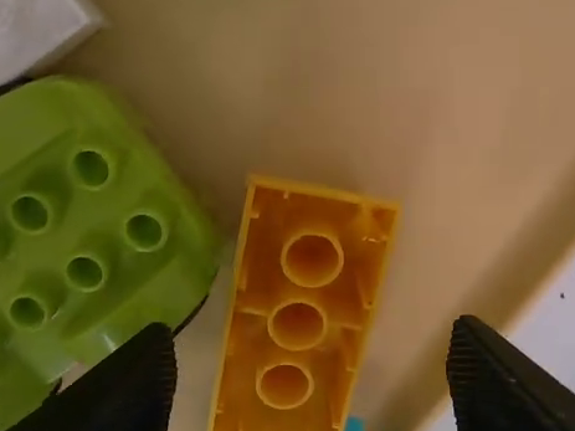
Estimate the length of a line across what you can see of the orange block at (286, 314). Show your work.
Actual size ≈ 3.1 cm
Endpoints: (231, 305), (369, 329)
Apparent size = sqrt((369 - 231)^2 + (329 - 305)^2) = 140 px
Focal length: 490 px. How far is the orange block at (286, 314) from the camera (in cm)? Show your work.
Depth = focal length * actual size / apparent size = 490 * 3.1 / 140 = 10.8 cm
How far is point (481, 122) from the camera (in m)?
0.121
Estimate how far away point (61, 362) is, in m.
0.097
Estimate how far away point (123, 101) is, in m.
0.110
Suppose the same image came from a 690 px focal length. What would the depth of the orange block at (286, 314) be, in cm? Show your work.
Depth = focal length * actual size / apparent size = 690 * 3.1 / 140 = 15.3 cm
